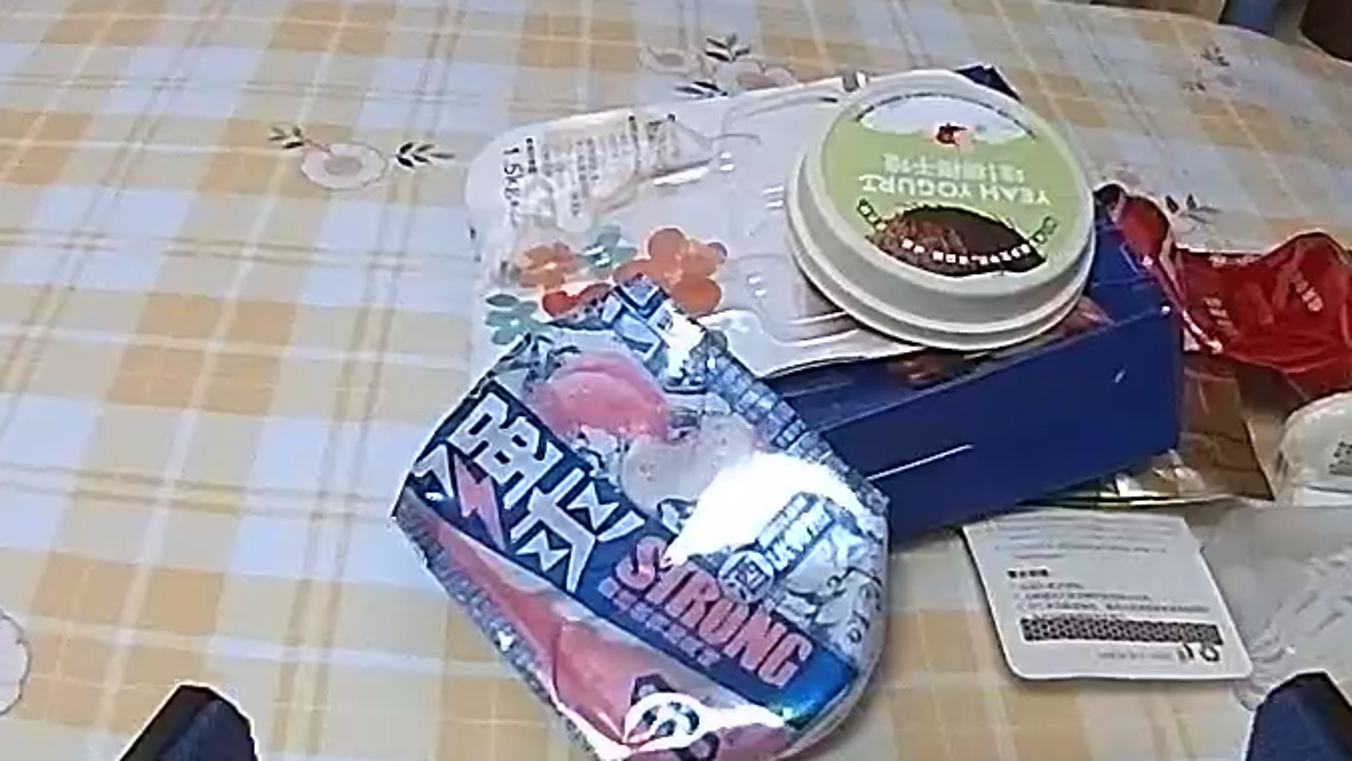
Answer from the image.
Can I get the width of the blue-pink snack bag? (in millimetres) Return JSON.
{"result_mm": 85}
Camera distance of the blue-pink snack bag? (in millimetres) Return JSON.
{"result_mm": 276}
